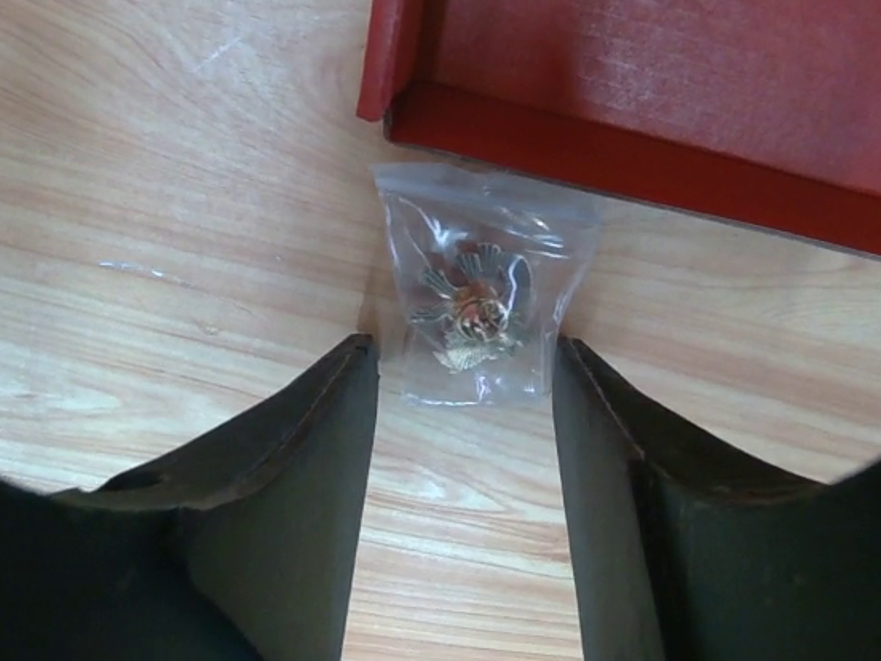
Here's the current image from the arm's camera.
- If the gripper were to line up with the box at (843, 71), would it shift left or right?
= right
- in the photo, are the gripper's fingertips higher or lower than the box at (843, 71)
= lower
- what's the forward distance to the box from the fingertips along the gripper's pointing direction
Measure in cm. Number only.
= 2.7
